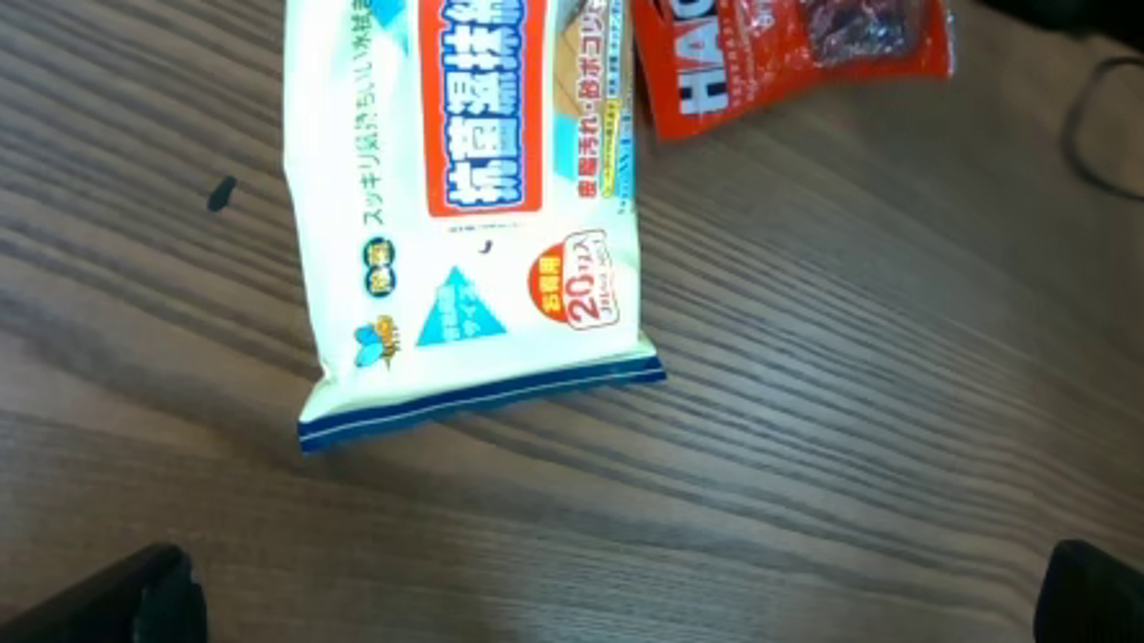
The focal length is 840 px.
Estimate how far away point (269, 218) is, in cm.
28.5
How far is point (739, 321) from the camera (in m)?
0.375
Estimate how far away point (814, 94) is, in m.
0.379
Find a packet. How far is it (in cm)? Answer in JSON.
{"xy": [460, 169], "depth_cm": 28.3}
